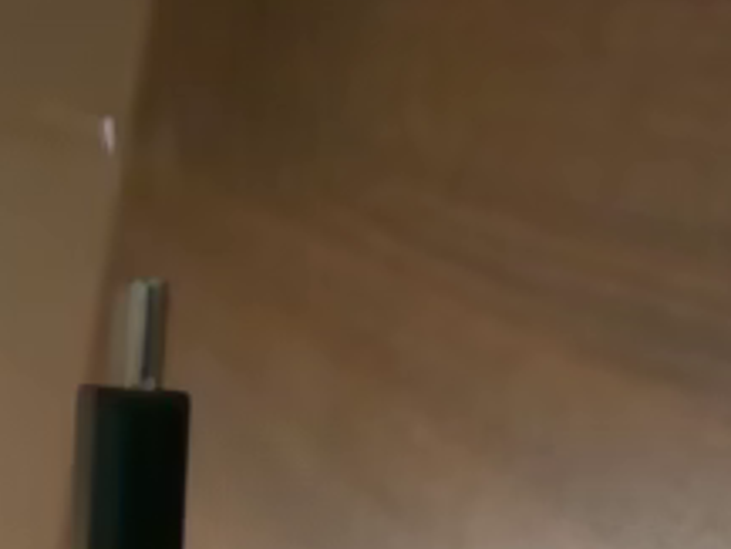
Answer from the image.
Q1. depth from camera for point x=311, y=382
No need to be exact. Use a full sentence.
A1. In this image, the depth of point x=311, y=382 is roughly 49 cm.

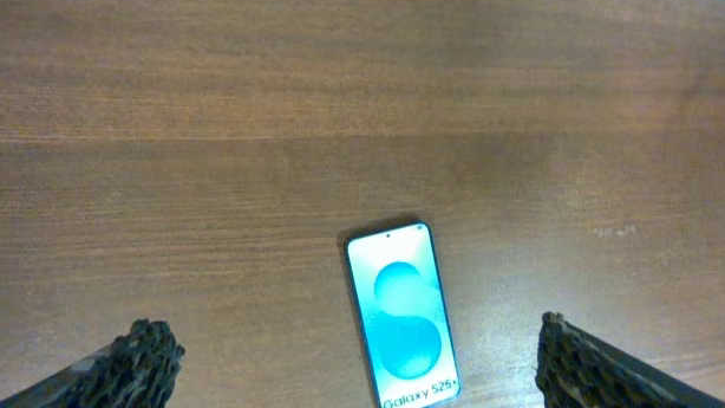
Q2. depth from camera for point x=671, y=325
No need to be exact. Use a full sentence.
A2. In this image, the depth of point x=671, y=325 is roughly 41 cm.

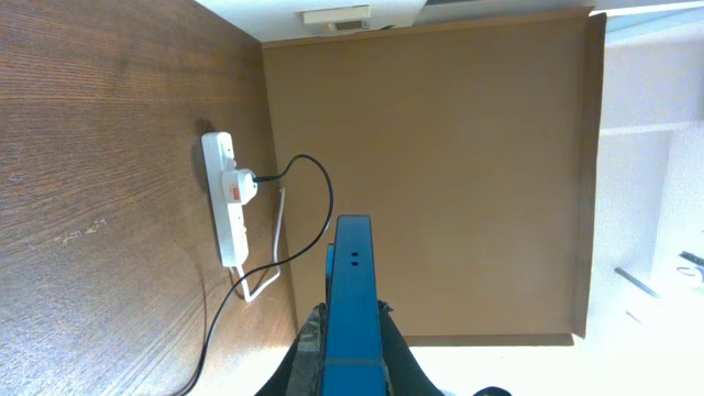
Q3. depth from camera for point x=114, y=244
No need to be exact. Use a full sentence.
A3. In this image, the depth of point x=114, y=244 is roughly 32 cm.

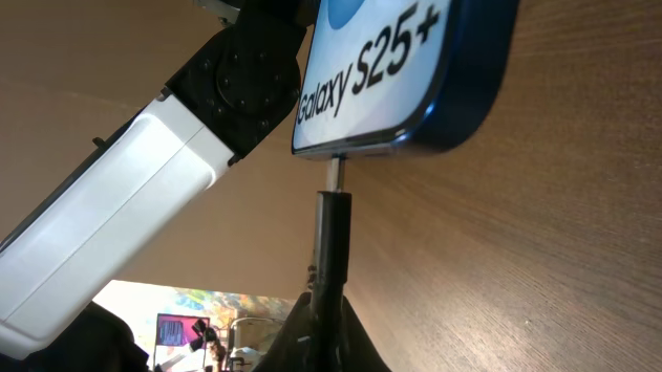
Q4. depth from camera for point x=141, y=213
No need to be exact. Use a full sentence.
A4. In this image, the depth of point x=141, y=213 is roughly 20 cm.

